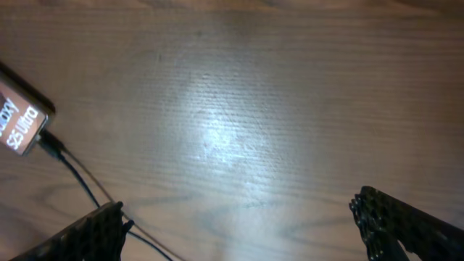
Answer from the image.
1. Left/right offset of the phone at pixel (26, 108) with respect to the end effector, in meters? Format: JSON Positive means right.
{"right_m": -0.190}
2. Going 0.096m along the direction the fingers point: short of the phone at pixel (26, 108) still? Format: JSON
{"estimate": true}
